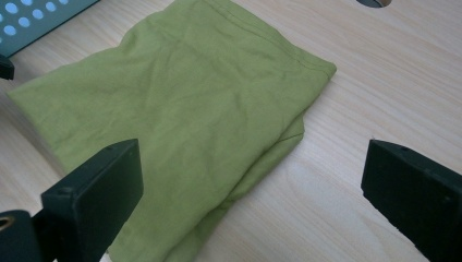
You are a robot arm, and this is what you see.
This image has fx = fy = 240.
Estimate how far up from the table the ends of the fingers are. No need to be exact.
The tips are 9 centimetres up.
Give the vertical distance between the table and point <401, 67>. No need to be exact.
It's 0 centimetres up.
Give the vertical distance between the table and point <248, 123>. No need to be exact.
Its height is 2 centimetres.
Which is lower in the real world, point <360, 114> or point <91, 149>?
It's point <360, 114>.
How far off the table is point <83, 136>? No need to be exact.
It's 3 centimetres up.
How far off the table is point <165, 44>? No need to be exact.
Its height is 2 centimetres.
